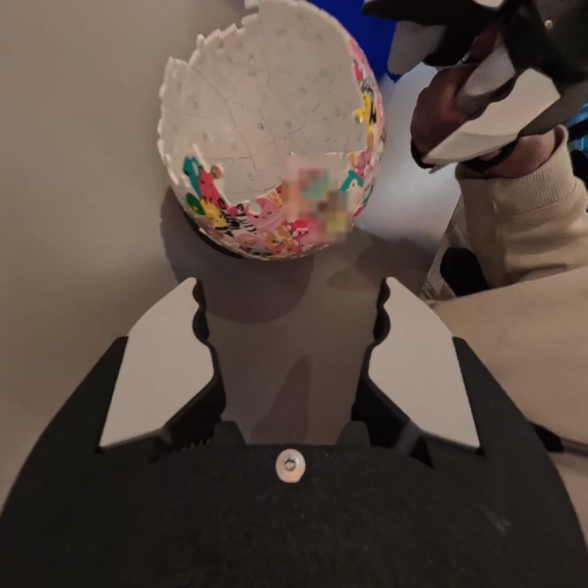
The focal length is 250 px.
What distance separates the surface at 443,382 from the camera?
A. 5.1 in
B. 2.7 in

B

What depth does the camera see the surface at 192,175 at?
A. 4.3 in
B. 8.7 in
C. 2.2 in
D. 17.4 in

A

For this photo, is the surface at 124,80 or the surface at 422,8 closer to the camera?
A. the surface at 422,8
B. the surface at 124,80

A

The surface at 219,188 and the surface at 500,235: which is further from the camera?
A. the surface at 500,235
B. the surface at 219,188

A

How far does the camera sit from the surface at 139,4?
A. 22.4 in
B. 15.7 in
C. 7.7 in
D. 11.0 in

C

